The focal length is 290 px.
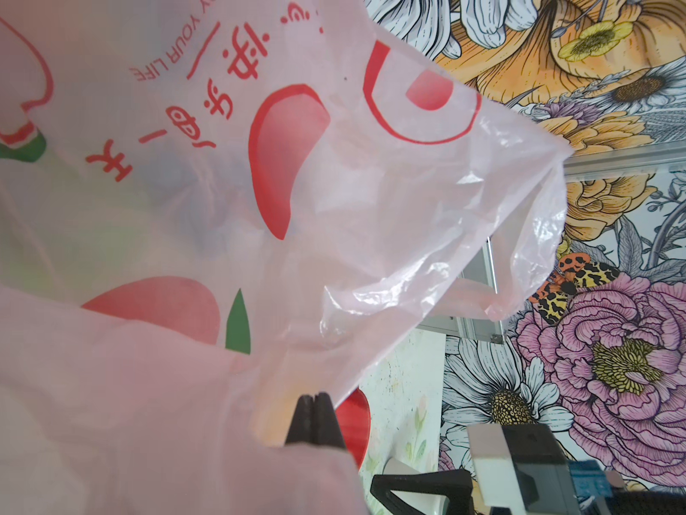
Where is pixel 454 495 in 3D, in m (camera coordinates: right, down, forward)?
(0.086, 0.174, 0.242)

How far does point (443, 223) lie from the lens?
141 mm

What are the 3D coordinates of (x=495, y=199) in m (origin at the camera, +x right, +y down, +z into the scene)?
(0.069, -0.025, 0.139)

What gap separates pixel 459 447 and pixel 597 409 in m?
0.289

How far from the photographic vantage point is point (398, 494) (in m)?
0.275

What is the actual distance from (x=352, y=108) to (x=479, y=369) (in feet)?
2.477

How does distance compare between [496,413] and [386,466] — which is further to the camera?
[496,413]

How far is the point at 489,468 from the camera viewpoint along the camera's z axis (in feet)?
0.559

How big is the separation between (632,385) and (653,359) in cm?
5.6

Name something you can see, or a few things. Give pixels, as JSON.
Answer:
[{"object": "pale pink plastic bag", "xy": [226, 178]}]

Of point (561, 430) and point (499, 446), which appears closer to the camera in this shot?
point (499, 446)

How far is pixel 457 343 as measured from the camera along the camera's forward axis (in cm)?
77.7

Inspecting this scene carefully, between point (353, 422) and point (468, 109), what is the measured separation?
312mm

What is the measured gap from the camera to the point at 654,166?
61.1cm

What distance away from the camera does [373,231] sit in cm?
14.2

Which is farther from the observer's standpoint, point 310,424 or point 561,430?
point 561,430

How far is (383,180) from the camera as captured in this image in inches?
5.67

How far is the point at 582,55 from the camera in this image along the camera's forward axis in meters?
0.408
